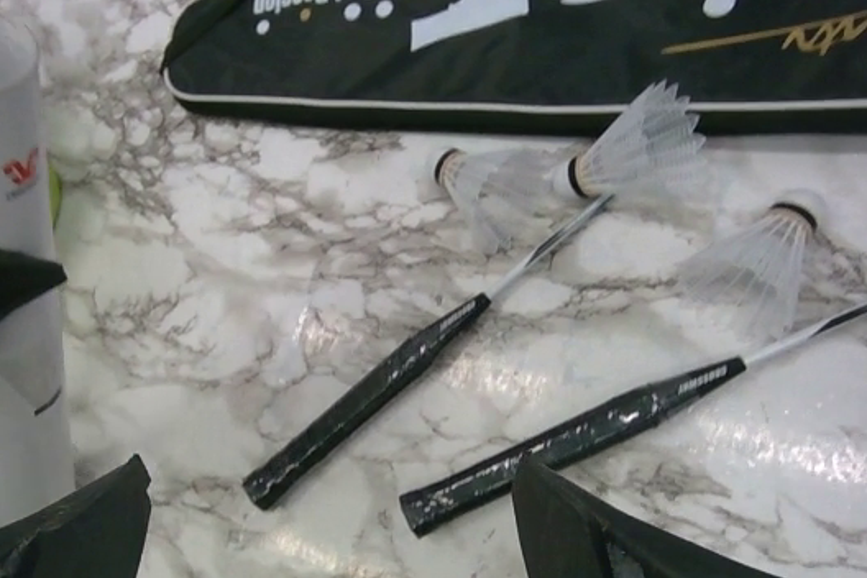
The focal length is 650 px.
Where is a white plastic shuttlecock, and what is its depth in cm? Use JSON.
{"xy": [644, 158], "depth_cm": 35.2}
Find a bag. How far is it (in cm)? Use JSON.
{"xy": [536, 63], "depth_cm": 41.1}
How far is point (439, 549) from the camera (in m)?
0.411
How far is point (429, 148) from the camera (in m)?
0.454
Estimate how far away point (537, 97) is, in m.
0.407
